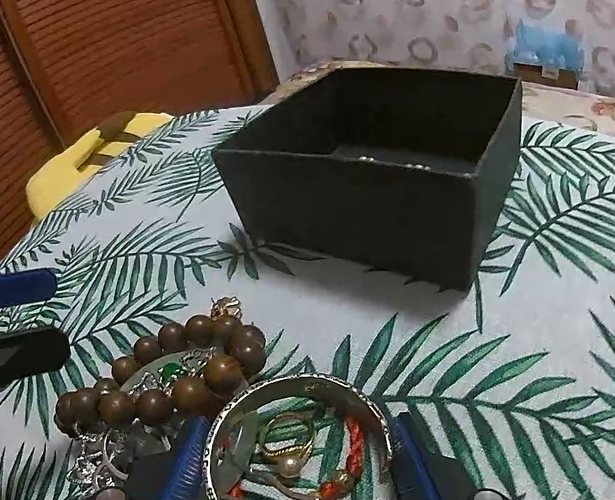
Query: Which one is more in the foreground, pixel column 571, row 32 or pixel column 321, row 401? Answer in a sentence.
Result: Between pixel column 571, row 32 and pixel column 321, row 401, the lens is nearest to pixel column 321, row 401.
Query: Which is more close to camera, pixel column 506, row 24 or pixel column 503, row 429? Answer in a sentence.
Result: Depth-wise, of pixel column 506, row 24 and pixel column 503, row 429, the nearer is pixel column 503, row 429.
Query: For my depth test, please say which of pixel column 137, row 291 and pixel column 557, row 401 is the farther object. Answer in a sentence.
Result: Of the pair pixel column 137, row 291 and pixel column 557, row 401, the one farther out is pixel column 137, row 291.
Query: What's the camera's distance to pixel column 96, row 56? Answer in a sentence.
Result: Looking through the camera, pixel column 96, row 56 is about 83.8 cm away.
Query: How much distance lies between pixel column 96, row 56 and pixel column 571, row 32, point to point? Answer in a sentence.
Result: Measured point to point, pixel column 96, row 56 and pixel column 571, row 32 are 191.4 cm apart.
